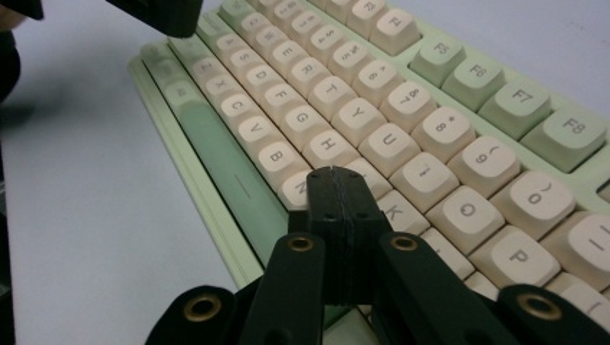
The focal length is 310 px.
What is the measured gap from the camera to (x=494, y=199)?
0.104 meters

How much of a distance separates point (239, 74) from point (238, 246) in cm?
9.2

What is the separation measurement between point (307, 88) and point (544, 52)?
0.139 metres

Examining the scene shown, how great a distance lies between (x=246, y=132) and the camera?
13.7 centimetres

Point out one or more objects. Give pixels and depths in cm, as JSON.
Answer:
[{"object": "long green space bar", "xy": [223, 166], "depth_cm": 13.1}]

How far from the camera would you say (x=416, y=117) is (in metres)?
0.123

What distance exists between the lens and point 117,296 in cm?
13.7

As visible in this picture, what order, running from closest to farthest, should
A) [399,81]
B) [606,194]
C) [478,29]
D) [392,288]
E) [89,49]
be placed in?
[392,288] < [606,194] < [399,81] < [478,29] < [89,49]

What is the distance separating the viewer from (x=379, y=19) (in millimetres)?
154

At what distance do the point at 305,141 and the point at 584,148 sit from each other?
0.095 meters

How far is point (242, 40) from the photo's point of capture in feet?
0.578

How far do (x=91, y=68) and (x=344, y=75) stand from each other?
208 millimetres

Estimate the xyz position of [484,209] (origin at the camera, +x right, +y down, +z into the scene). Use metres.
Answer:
(0.058, 0.012, 0.100)

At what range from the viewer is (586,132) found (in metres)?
0.101

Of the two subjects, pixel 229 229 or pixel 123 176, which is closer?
pixel 229 229

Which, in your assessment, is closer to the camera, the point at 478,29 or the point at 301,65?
the point at 301,65

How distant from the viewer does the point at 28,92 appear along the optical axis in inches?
9.24

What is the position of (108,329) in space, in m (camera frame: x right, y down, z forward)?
(-0.082, 0.066, 0.130)
